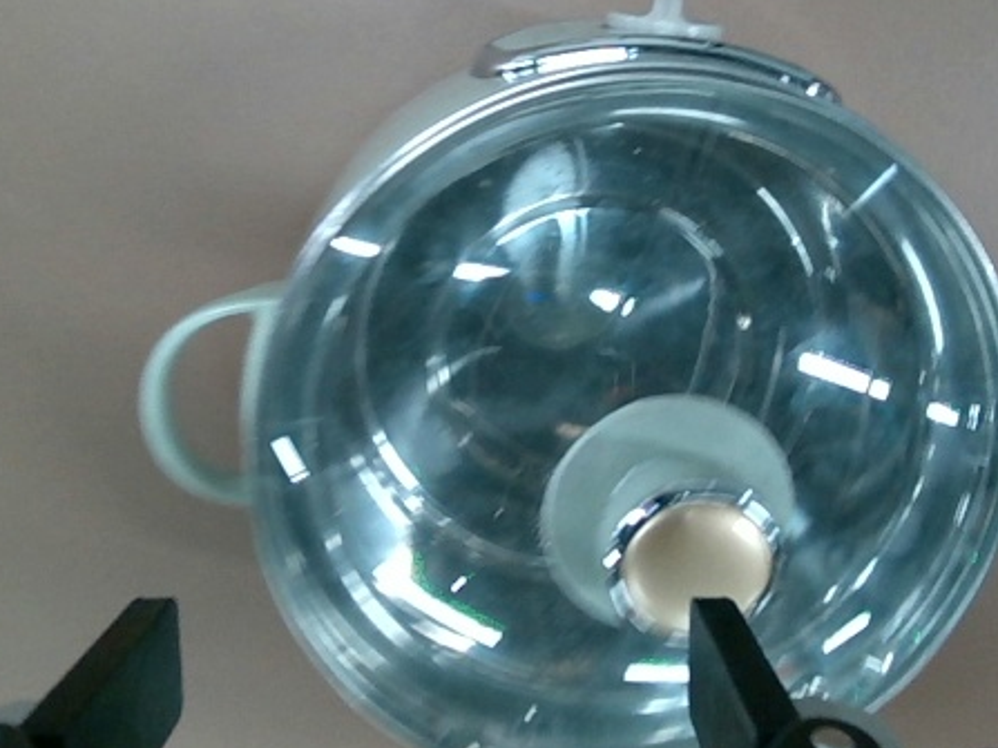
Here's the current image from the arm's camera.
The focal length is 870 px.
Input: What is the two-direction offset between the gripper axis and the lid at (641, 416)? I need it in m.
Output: Approximately 0.049 m to the right and 0.024 m up.
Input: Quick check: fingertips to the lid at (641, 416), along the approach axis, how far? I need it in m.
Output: About 0.062 m, forward only.
